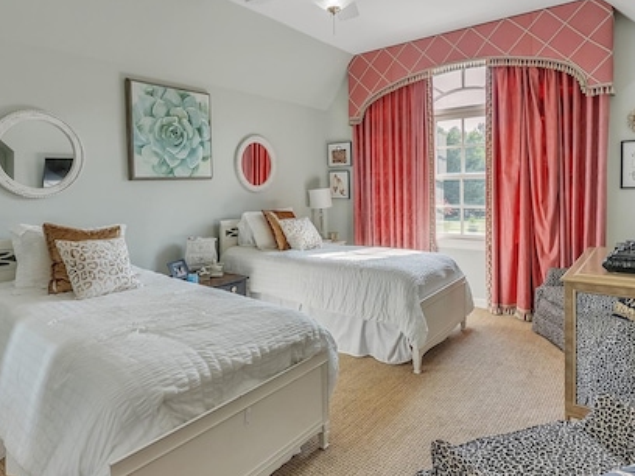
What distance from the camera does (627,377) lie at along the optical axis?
85.4 inches

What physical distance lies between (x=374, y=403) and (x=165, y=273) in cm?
217

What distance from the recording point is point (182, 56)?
3642 mm

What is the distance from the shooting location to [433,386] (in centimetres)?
294

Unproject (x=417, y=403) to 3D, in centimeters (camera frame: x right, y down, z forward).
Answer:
(61, 100, 273)

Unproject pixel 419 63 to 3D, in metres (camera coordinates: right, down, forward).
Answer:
(1.10, -1.90, 4.50)

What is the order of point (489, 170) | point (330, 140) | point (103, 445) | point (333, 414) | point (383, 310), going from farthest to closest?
1. point (330, 140)
2. point (489, 170)
3. point (383, 310)
4. point (333, 414)
5. point (103, 445)

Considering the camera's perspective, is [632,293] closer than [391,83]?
Yes

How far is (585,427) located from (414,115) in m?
3.75

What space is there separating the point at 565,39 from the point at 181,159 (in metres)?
3.59

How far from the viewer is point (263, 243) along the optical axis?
4.24m

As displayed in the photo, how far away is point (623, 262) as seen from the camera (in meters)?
2.28

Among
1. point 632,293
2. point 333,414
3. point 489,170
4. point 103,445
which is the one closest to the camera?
point 103,445

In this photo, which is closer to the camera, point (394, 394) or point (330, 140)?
point (394, 394)

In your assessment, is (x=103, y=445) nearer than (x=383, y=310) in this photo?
Yes

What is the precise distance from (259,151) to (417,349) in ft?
8.91

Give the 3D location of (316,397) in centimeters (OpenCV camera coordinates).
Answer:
(-1, 78, 219)

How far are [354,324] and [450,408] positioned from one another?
0.98m

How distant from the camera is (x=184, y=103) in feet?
12.5

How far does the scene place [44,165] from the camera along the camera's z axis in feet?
9.85

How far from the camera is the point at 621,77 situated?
3656 millimetres

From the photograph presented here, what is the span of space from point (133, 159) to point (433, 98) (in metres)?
3.20

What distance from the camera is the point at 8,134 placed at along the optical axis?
2802 millimetres
